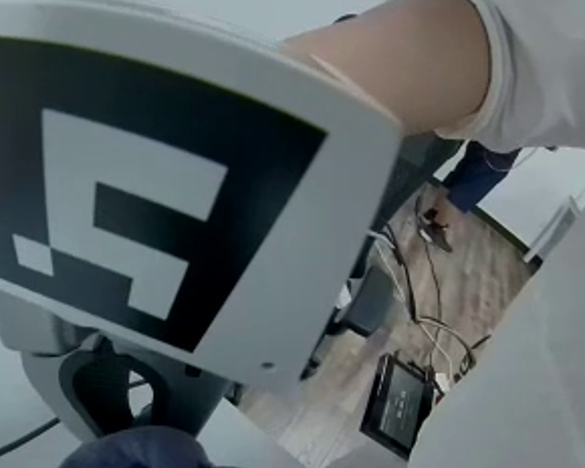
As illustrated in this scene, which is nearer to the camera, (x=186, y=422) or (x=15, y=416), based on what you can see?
(x=186, y=422)

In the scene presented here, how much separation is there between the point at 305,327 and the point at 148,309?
1.43 inches

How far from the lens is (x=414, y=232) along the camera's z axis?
7.972 ft

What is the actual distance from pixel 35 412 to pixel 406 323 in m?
1.747

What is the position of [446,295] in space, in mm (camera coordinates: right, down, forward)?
(1044, 356, 2093)

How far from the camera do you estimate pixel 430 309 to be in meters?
1.894

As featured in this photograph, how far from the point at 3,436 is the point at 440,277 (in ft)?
7.995

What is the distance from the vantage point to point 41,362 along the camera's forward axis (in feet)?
0.300

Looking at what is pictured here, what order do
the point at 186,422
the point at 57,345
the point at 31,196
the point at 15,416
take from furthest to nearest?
the point at 15,416 > the point at 186,422 > the point at 57,345 > the point at 31,196

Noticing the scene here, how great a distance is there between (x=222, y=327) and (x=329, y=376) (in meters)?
1.314

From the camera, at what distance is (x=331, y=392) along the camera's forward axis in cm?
118.9

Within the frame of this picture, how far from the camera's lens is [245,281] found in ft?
0.201

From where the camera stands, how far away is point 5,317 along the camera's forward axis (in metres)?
0.063

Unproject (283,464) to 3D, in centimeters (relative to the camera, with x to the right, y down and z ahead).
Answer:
(0.9, 27.0, 30.6)

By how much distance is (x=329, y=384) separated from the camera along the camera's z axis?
47.71 inches

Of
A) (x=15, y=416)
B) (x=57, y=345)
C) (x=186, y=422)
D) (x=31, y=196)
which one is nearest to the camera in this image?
(x=31, y=196)

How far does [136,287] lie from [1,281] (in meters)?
0.041

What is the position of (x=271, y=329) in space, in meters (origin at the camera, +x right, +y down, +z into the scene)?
(-0.004, 0.021, 0.067)

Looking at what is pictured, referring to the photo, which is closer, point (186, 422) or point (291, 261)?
point (291, 261)

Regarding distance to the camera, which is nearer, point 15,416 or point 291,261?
point 291,261

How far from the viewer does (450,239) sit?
2.715m

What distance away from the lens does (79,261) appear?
0.055m
